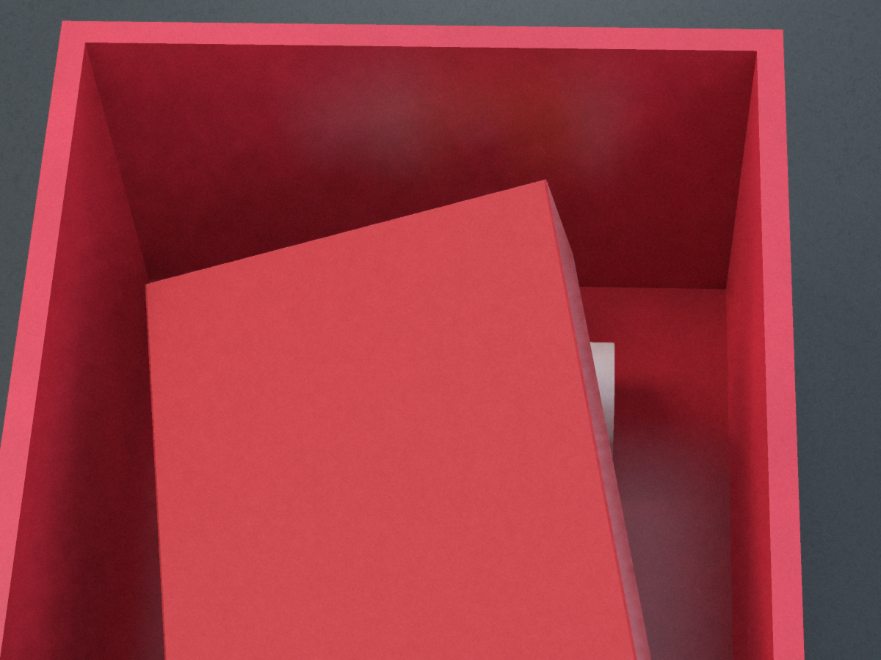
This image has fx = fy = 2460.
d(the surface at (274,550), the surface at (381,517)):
4 cm
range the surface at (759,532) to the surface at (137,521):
27 cm
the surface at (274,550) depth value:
80 cm
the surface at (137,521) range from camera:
98 cm
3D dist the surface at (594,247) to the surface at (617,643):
28 cm
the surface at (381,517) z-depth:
79 cm
